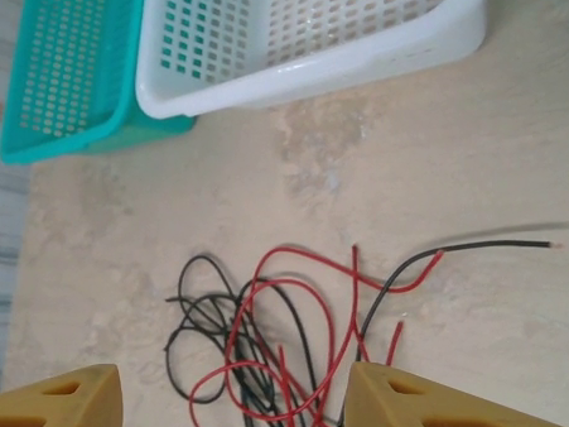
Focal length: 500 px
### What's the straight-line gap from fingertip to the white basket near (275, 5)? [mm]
409 millimeters

